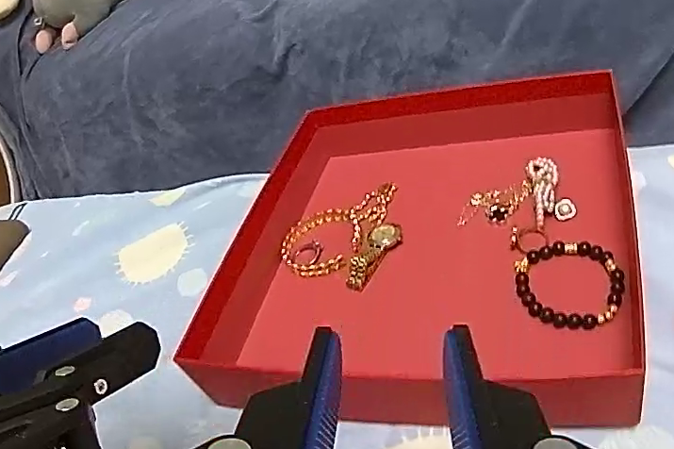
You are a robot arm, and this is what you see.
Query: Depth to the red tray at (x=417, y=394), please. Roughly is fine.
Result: 25cm
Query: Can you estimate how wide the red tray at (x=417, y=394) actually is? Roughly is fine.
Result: 25cm
